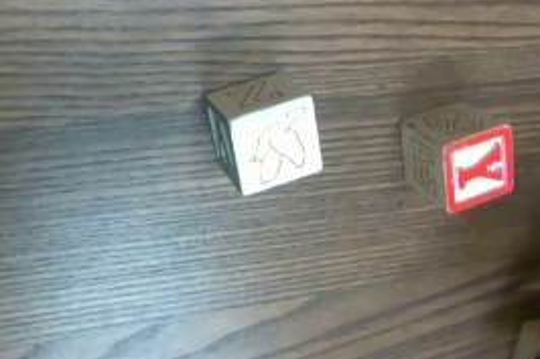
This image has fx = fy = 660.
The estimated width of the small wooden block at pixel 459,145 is 4.0 cm.
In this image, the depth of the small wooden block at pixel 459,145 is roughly 24.4 cm.
